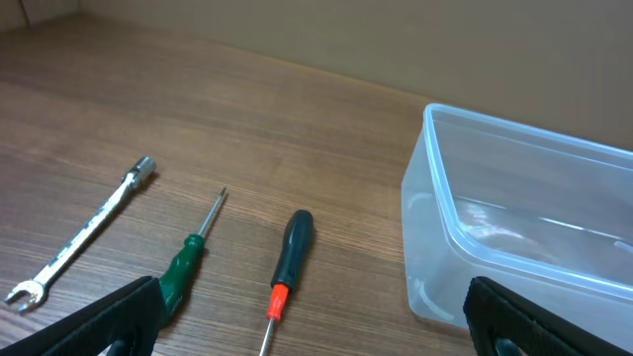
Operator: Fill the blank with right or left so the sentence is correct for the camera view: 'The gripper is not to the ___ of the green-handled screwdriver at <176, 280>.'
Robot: left
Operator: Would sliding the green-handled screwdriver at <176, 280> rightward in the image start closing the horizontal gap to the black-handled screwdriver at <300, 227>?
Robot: yes
